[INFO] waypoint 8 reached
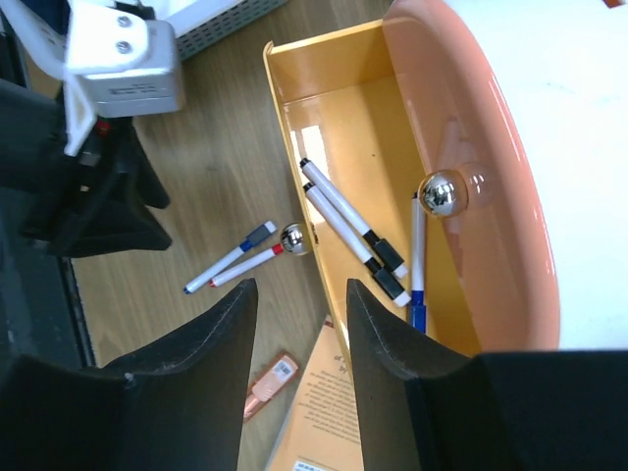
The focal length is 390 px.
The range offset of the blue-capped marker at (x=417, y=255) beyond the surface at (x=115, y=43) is 11.3 cm.
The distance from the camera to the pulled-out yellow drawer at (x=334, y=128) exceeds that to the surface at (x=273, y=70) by 5.4 cm.
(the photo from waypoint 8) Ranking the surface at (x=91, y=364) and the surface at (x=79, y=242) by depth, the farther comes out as the surface at (x=91, y=364).
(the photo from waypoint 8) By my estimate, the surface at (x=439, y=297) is 28.5 cm from the camera.
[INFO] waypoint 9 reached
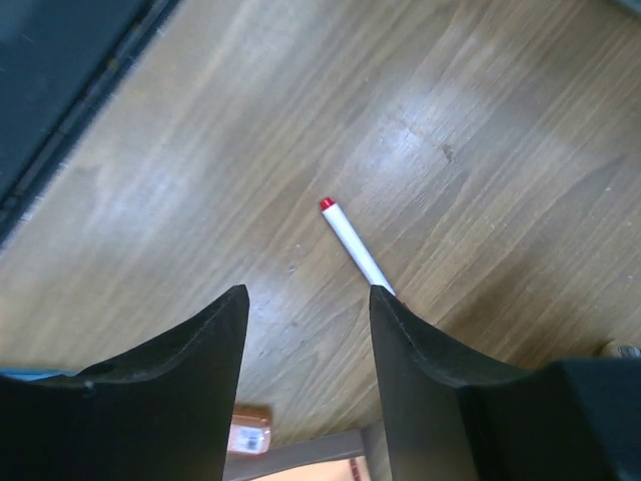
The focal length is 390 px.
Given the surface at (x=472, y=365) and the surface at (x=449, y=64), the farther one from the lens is the surface at (x=449, y=64).
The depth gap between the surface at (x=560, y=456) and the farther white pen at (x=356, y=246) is 19.9 cm.
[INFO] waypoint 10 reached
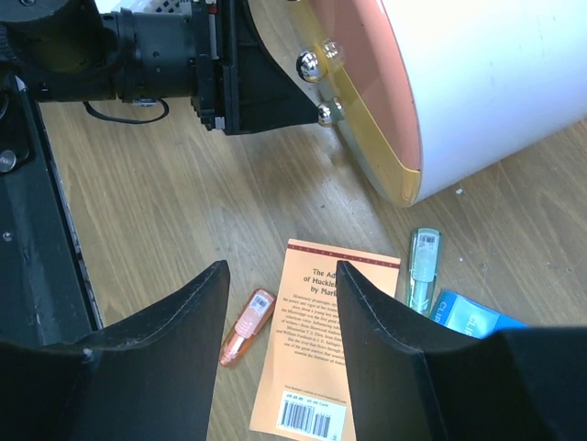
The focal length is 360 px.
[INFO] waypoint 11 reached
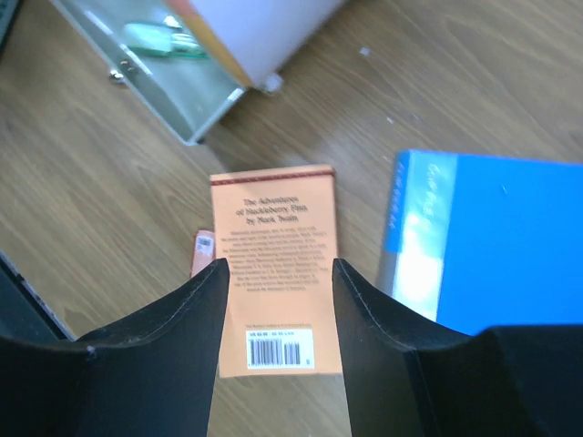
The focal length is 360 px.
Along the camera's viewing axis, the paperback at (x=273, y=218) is 30.7 cm out.
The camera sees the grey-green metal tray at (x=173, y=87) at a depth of 32.4 cm.
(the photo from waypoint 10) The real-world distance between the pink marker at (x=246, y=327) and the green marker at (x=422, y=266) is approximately 17.8 cm.
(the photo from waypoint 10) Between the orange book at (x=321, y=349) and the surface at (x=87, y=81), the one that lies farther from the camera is the orange book at (x=321, y=349).
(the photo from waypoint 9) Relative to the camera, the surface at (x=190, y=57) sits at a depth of 21.2 cm.
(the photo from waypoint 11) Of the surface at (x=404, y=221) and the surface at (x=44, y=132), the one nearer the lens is the surface at (x=404, y=221).
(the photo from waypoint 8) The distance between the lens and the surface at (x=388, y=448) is 7.1 cm.
